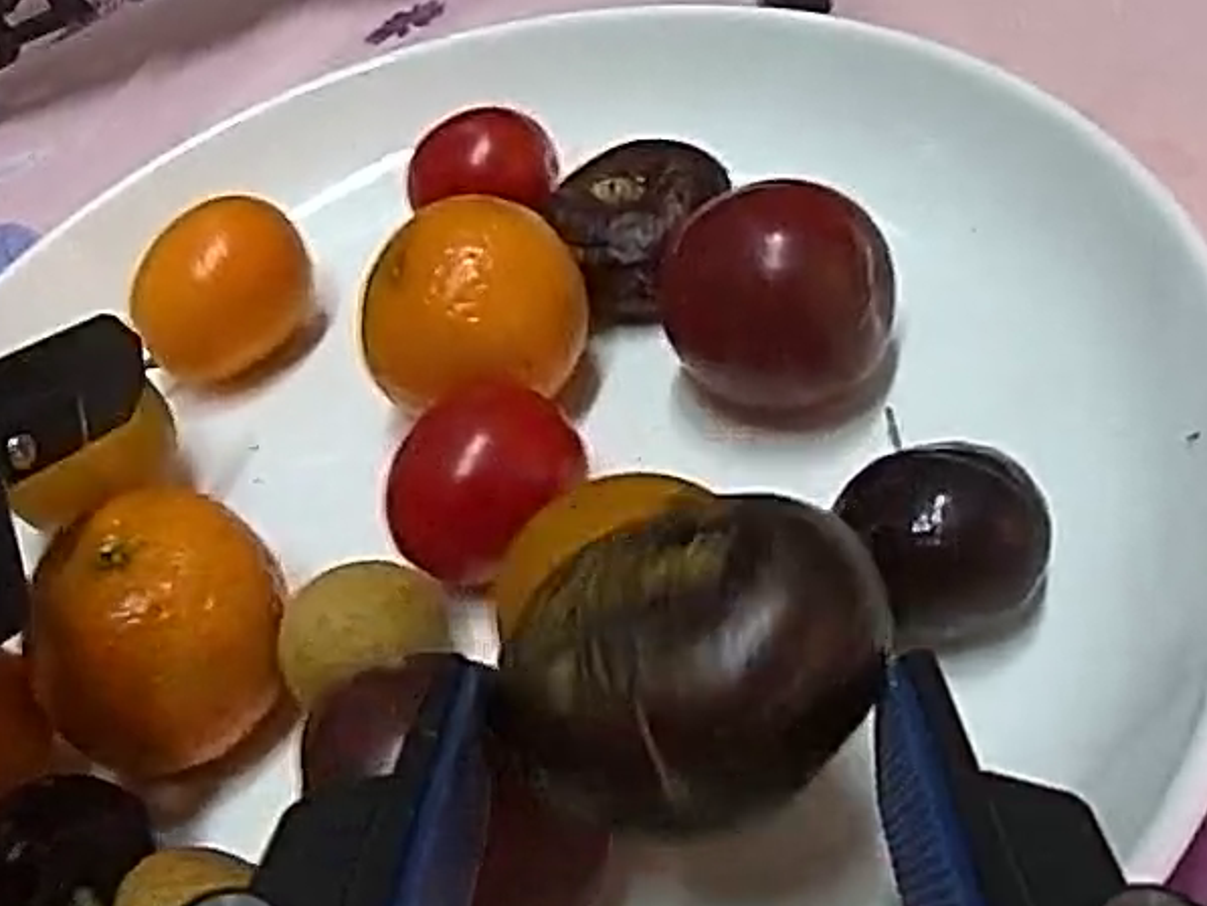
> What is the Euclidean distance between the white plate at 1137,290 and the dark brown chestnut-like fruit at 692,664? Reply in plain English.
The Euclidean distance from the white plate at 1137,290 to the dark brown chestnut-like fruit at 692,664 measures 4.4 inches.
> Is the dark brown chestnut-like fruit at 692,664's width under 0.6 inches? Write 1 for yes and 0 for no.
0
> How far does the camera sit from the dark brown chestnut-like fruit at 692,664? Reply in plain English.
The distance from the camera to the dark brown chestnut-like fruit at 692,664 is 4.4 inches.
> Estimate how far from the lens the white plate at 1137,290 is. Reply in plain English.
In this image, the depth of the white plate at 1137,290 is roughly 7.4 inches.
